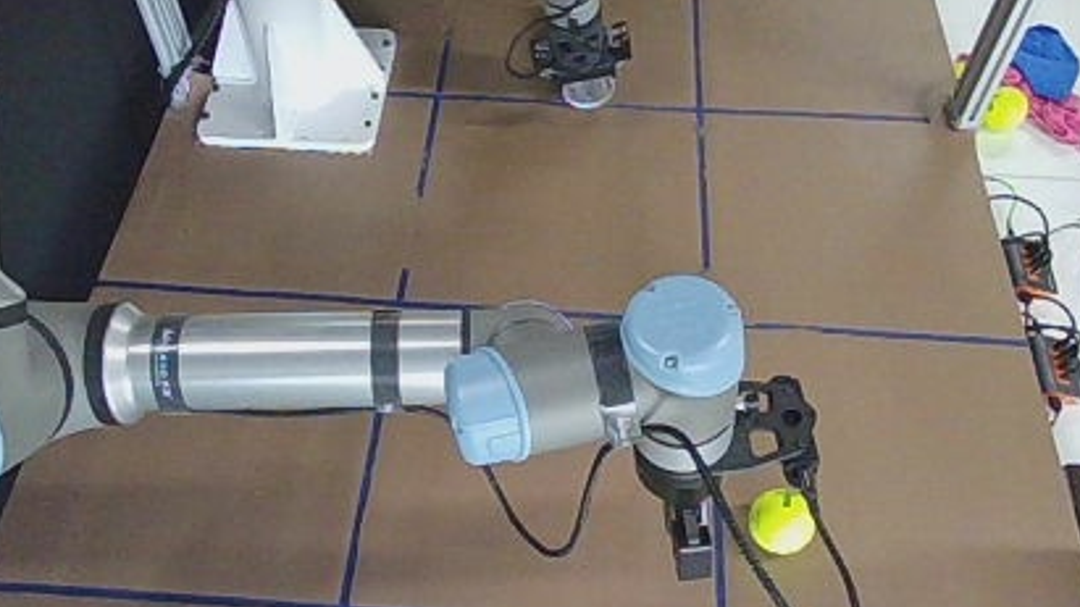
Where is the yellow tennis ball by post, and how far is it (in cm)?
(1007, 109), 154.7 cm
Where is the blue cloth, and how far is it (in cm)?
(1047, 61), 166.1 cm
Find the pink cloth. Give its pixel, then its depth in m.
(1070, 119), 1.571 m
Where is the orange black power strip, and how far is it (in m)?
(1057, 353), 1.286 m
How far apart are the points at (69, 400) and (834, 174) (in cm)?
107.3
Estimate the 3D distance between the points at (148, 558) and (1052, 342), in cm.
116.1
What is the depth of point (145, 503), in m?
1.091
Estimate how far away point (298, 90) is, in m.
1.408
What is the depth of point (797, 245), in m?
1.310
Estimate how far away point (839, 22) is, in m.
1.591
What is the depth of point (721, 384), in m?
0.609
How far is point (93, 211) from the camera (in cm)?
144.6
